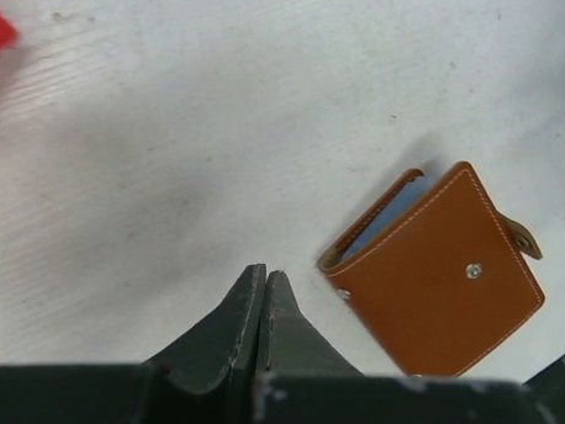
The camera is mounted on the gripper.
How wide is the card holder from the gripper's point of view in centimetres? Around 8.2 cm.
